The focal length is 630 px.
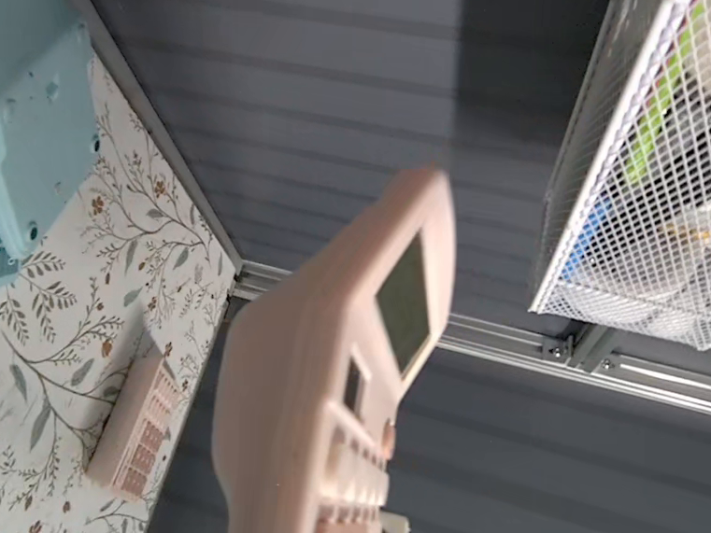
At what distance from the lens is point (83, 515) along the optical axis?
0.56m

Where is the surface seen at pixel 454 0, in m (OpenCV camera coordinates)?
(0.058, -0.149, 0.378)

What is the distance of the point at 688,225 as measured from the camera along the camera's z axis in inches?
12.31

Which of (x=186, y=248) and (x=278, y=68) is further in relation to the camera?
(x=186, y=248)

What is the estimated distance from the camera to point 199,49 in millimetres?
485

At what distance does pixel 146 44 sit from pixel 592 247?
1.231ft

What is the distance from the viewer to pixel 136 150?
53.1 centimetres

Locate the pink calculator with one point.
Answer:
[300, 523]

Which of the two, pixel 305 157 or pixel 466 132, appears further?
pixel 305 157

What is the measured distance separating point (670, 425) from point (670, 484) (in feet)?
0.21

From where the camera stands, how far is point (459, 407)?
793mm

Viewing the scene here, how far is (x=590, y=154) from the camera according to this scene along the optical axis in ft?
0.93

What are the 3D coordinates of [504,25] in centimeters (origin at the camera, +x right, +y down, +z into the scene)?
(8.9, -13.7, 38.5)

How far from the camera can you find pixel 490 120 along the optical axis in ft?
1.53

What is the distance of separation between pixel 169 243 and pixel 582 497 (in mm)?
533

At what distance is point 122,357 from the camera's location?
0.58 m

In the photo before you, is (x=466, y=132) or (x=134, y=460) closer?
(x=466, y=132)

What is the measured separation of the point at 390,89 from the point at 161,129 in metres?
0.23
